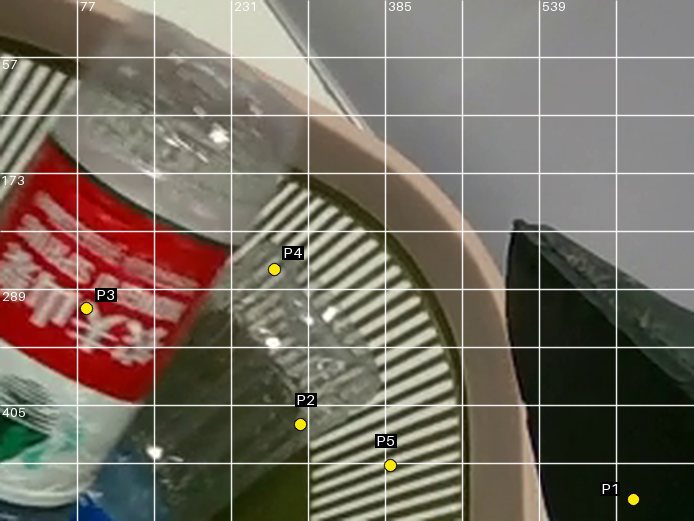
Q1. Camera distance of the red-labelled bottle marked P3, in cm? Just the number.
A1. 23.3

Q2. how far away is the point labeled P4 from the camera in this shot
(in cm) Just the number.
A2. 36.3

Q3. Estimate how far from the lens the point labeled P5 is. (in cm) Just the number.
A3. 36.1

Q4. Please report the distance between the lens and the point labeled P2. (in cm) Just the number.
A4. 36.6

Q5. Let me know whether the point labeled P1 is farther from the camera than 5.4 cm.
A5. yes

